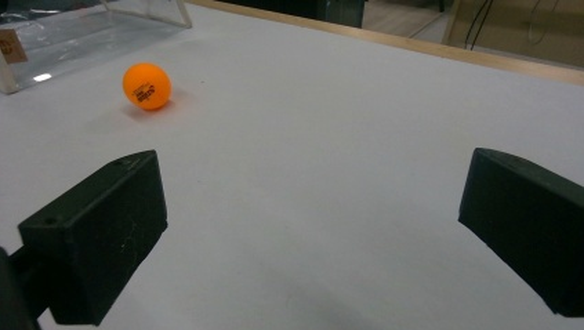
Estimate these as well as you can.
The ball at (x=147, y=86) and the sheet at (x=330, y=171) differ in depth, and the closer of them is the sheet.
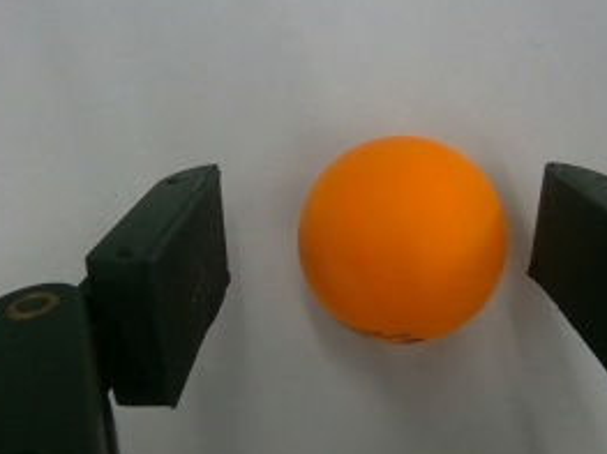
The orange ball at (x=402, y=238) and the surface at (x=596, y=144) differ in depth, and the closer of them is the orange ball at (x=402, y=238).
